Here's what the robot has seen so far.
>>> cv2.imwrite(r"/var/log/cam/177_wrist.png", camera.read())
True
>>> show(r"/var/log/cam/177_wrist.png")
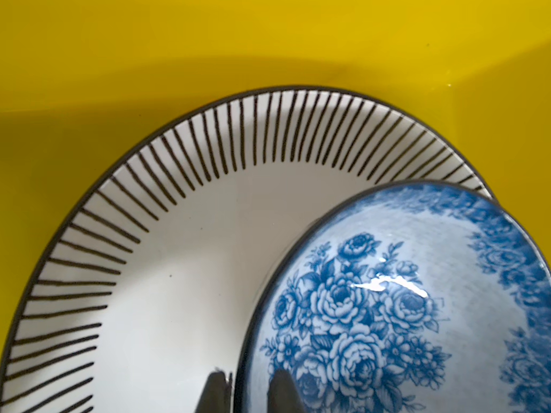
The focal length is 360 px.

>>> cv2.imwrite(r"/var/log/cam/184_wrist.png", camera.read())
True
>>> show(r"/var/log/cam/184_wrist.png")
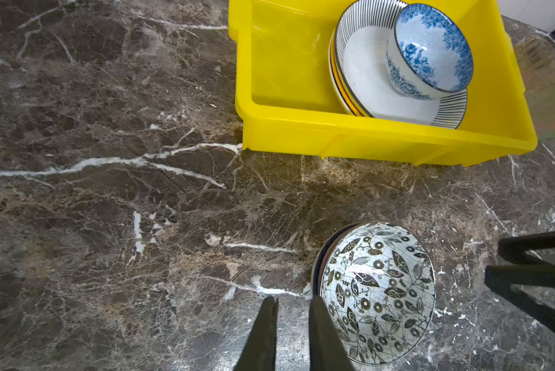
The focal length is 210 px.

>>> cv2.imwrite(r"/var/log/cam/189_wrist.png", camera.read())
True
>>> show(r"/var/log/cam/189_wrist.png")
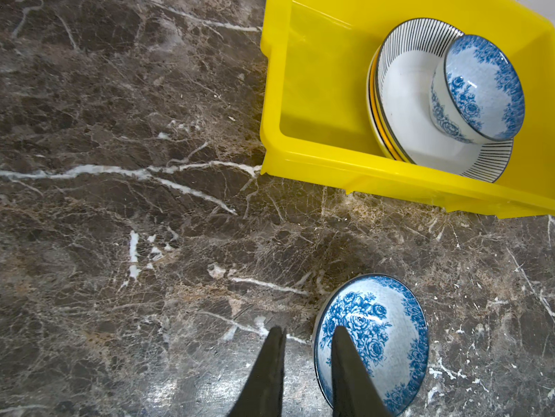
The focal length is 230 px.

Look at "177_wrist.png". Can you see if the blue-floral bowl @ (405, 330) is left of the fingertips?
Nope.
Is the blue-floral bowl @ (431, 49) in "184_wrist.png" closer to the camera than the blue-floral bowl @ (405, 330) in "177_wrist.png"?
Nope.
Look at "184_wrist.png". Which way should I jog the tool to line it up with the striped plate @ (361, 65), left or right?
right
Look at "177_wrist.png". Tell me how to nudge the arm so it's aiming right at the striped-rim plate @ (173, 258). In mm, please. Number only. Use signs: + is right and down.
(-28, -2)
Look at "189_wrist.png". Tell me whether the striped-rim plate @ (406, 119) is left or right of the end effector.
right
